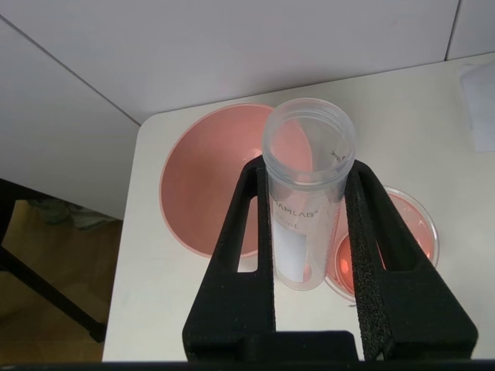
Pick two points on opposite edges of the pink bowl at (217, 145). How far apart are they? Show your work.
True size: about 14.0 cm
Edge pixels: (174, 236), (239, 104)
Size in the image = sqrt((239 - 174)^2 + (236 - 104)^2) = 147 px
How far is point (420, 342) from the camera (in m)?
0.063
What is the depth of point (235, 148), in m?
0.366
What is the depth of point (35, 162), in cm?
60.3
